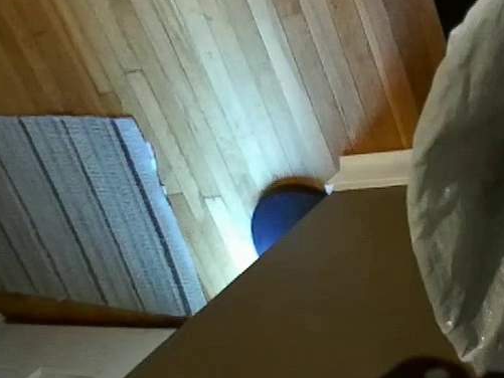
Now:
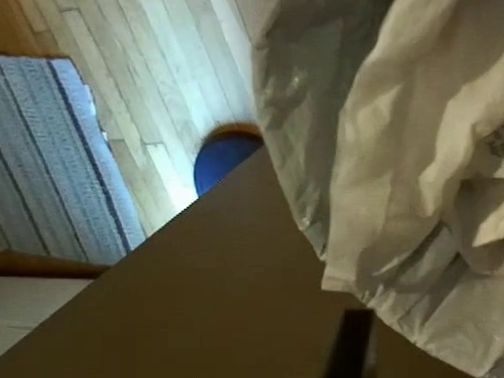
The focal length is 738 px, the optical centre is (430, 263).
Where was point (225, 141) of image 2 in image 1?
[282, 193]
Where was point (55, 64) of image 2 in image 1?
[119, 123]
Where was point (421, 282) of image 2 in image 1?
out of view
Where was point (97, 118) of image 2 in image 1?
[157, 173]
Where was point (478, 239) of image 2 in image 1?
out of view
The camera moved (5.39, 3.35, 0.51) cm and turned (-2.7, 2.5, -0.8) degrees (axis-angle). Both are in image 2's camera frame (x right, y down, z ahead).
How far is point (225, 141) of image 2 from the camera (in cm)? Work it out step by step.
Match in image 1: (282, 193)
Lens distortion: small
Without the rotation = (282, 193) rotated by (2.7, -2.5, 0.8) degrees = (248, 155)
Shift in x = 248 - 225 = 23 px
Pixels from centre = 248 - 430 = -182 px
Depth = (focal length × move right - pixels from centre × move ahead) / shift = (738 × 5.39 - (-182) × 0.51) / 23 = (3977.82 - (-92.82)) / 23 = 4070.64 / 23 = 177.0 cm
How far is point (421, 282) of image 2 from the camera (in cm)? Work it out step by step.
Match in image 1: out of view, so can't triangulate
Depth by eye ≈ 39.0 cm
